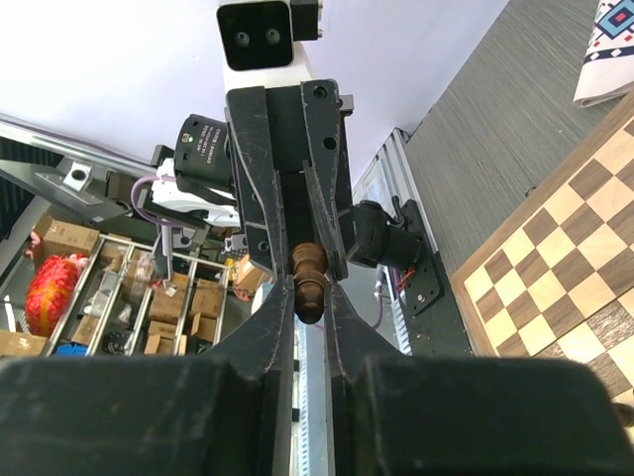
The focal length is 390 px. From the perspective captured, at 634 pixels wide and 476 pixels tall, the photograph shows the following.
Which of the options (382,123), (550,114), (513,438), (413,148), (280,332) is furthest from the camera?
(382,123)

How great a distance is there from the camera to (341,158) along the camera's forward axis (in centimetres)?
21.5

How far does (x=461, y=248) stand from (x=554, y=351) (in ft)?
0.667

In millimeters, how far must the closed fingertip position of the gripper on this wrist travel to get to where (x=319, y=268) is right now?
11

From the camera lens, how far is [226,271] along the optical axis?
14.425ft

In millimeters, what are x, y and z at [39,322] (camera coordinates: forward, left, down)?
(3130, 2278, 694)

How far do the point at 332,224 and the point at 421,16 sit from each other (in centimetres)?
60.8

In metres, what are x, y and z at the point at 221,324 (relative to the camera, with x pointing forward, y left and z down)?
(3.925, 0.983, 0.882)

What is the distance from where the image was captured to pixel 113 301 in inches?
135.64

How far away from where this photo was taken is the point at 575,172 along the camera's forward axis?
1.202 feet

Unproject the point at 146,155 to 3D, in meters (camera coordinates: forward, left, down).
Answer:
(0.769, 0.343, -0.164)

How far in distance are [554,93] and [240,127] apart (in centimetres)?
40.6

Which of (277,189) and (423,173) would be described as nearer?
(277,189)

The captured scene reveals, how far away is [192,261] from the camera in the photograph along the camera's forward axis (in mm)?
4179

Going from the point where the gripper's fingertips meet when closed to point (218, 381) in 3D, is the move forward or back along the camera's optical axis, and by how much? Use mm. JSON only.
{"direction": "back", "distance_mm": 109}

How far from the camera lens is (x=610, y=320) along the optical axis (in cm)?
30.0

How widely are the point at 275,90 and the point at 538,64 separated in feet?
1.355

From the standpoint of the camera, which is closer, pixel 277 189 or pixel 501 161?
pixel 277 189

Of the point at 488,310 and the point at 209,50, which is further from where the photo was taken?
the point at 209,50

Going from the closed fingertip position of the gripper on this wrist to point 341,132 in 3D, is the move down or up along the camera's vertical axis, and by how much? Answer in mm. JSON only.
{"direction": "up", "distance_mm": 76}

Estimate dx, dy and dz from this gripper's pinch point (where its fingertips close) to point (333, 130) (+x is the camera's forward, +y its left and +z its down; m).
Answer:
(0.063, -0.011, -0.076)

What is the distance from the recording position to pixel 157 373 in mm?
33

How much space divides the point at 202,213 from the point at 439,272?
0.355m

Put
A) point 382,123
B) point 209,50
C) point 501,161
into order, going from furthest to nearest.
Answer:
1. point 382,123
2. point 209,50
3. point 501,161

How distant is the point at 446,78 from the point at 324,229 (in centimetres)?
66.1

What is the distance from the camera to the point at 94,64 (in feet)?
2.070

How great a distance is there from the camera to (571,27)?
0.448 m
